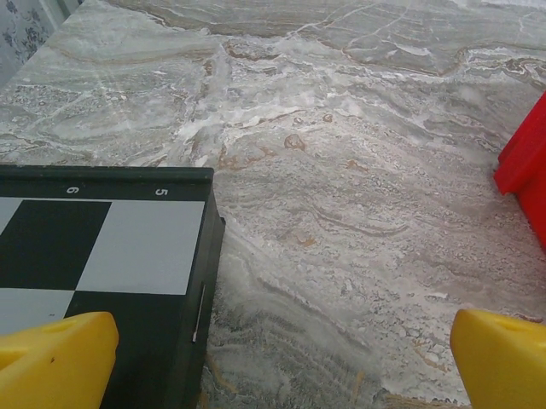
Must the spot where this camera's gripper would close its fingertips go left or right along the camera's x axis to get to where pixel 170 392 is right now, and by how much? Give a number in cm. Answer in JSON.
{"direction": "left", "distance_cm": 3.4}

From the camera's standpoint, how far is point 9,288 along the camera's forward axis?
4.66 inches

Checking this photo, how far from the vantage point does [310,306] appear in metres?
0.15

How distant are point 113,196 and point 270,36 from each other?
0.23 meters

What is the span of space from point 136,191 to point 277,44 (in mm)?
214

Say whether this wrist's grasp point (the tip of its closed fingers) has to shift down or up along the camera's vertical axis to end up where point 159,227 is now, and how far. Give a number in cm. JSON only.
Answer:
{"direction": "up", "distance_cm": 2.6}

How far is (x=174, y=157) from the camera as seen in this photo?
0.701ft

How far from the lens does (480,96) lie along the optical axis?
245 mm

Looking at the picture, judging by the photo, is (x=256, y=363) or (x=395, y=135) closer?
(x=256, y=363)

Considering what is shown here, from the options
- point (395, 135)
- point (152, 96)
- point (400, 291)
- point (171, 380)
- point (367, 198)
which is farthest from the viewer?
point (152, 96)

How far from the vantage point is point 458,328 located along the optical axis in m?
0.09

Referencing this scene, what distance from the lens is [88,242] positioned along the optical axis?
129 millimetres

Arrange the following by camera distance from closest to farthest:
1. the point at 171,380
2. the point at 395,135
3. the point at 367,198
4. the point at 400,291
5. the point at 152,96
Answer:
the point at 171,380 < the point at 400,291 < the point at 367,198 < the point at 395,135 < the point at 152,96

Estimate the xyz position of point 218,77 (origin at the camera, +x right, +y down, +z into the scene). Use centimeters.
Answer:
(-4.7, -10.2, 26.6)

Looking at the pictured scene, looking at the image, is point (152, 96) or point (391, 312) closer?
point (391, 312)

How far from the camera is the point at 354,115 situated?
23.5cm

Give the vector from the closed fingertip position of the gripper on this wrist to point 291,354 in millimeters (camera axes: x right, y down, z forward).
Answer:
(5, 28, 48)

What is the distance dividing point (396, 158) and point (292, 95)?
9.3cm

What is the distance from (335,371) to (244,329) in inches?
1.67

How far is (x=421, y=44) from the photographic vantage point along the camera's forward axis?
0.959 feet

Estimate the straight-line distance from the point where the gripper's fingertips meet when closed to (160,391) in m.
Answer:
0.04

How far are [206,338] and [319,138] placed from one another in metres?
0.14

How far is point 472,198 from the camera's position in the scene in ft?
0.62

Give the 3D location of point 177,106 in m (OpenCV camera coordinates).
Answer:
(-0.073, -0.072, 0.245)

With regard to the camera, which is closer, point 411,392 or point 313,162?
point 411,392

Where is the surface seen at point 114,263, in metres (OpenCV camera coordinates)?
(-0.060, 0.022, 0.123)
